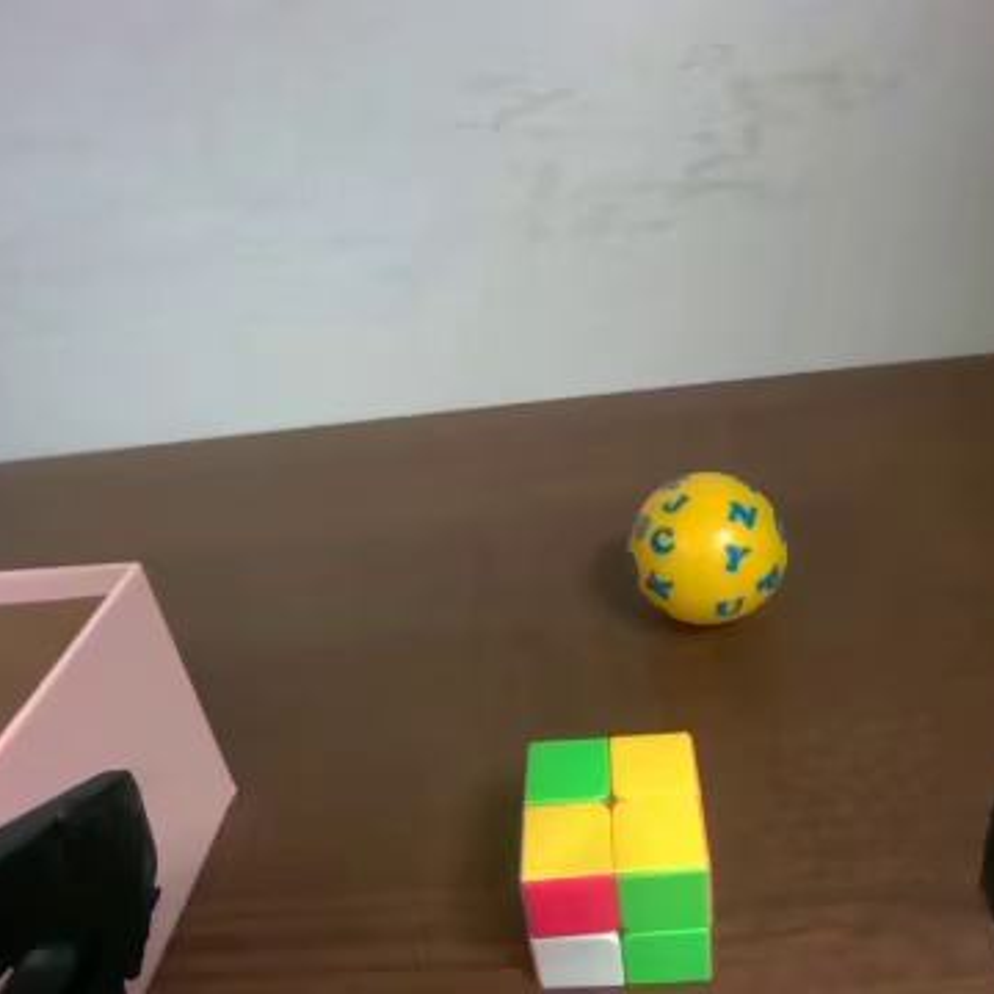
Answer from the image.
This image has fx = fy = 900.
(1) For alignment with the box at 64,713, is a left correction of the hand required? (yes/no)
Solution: yes
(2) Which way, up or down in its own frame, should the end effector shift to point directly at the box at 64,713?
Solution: down
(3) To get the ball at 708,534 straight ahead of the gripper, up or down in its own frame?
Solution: down
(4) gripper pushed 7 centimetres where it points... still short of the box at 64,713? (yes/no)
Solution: yes
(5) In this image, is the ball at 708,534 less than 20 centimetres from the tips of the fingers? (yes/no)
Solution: no
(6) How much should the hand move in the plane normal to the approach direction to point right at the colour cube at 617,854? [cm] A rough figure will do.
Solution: 1 centimetre right and 11 centimetres down
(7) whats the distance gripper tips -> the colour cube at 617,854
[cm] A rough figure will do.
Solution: 15 centimetres
